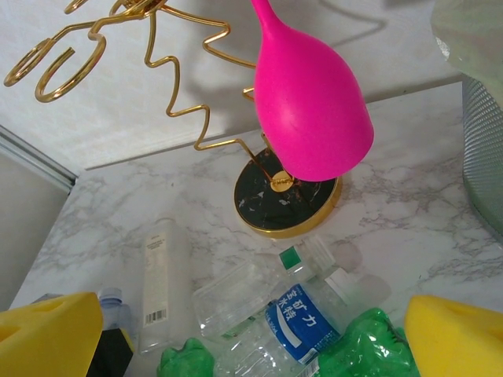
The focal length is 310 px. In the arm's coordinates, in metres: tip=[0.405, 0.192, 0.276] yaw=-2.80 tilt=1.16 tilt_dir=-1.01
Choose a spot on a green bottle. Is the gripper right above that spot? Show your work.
Green bottle: at (357, 349)
Going straight down, the gripper lands: below the picture
Error right in the picture ≈ -0.004 m
Error up in the picture ≈ 0.025 m
Picture right, in the arm's axes = (cos(yaw), sin(yaw)) = (cos(-2.80), sin(-2.80)) = (-0.942, -0.335)
Picture up, in the arm's axes = (-sin(yaw), cos(yaw)) = (0.335, -0.942)
Move = error right × picture right + error up × picture up = -0.004 × (-0.942, -0.335) + 0.025 × (0.335, -0.942) = (0.012, -0.022) m
New position = tip + move = (0.405, 0.192) + (0.012, -0.022) = (0.417, 0.170) m
Distance to move = √(0.012² + (-0.022)²) = 0.025 m
Lined up (within 0.02 m)? 0.025 ≥ 0.02, so no
